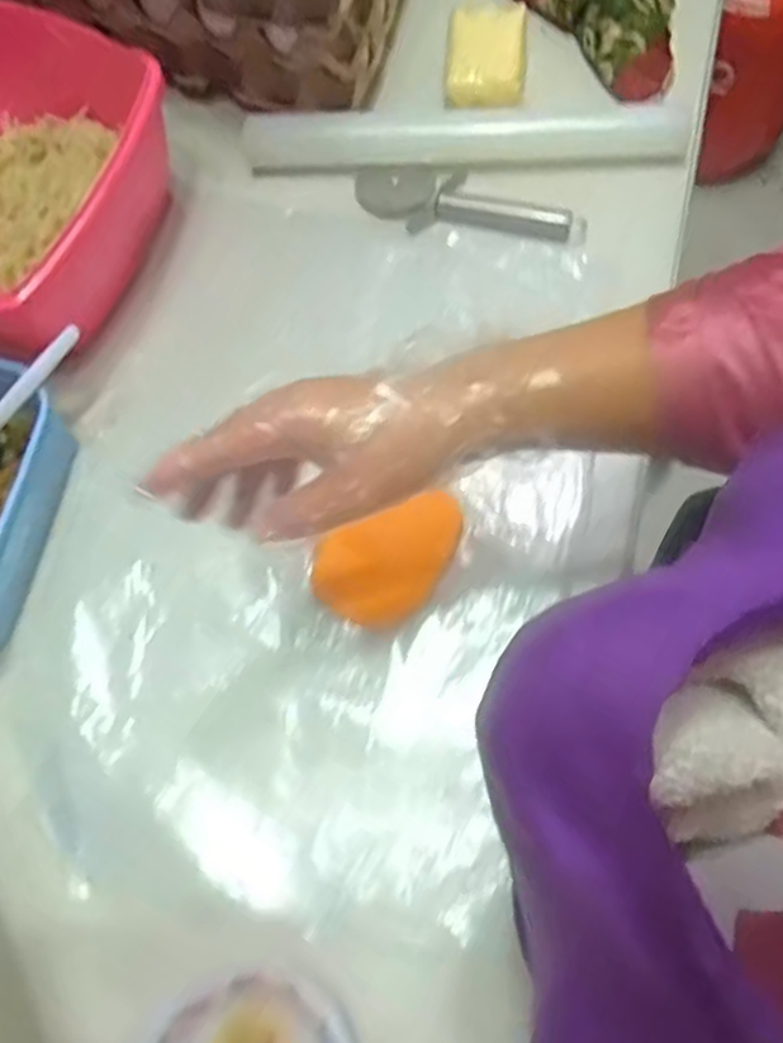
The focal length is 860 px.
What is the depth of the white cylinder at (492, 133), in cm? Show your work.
Edges: (240, 144), (689, 133)
Physical span ~ 34.8 cm
Span in pixels = sqrt((689 - 240)**2 + (144 - 133)**2) = 449 px
Distance = focal length * physical span / span in pixels = 860 * 34.8 / 449 = 66.7 cm
